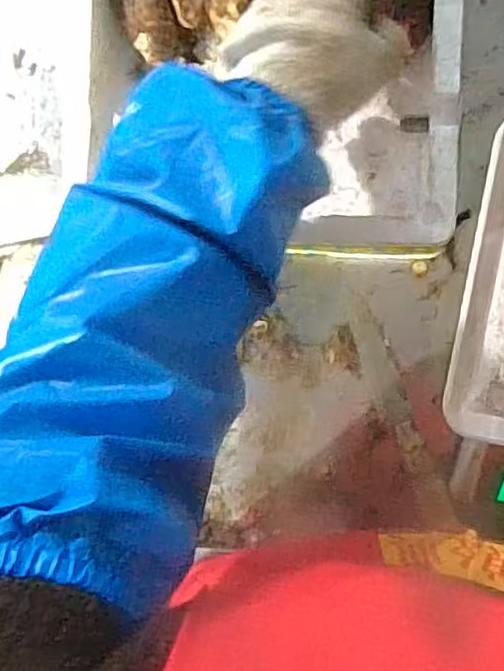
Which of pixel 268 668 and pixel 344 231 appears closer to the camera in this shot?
pixel 268 668

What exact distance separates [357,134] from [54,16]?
284 mm

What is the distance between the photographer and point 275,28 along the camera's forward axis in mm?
367

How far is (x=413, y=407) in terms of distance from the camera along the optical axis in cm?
49.0

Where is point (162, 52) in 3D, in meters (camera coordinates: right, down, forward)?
(-0.067, -0.217, 0.498)

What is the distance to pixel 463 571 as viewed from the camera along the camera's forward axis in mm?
356

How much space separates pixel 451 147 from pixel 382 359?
168mm

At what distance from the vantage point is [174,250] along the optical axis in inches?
11.78

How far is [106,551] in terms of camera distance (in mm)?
240

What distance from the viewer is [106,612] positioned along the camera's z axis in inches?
9.00

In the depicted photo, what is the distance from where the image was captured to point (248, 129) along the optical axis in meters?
0.316

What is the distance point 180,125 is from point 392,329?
0.250 m

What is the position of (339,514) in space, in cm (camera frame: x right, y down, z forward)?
(7.2, 14.5, 50.8)

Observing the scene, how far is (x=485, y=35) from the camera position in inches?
18.92

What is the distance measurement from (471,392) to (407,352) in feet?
0.304

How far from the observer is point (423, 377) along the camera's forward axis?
491mm

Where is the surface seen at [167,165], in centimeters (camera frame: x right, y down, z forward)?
(-4.0, -8.2, 31.2)

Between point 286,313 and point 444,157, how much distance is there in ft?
0.573

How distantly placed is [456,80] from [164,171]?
225 mm
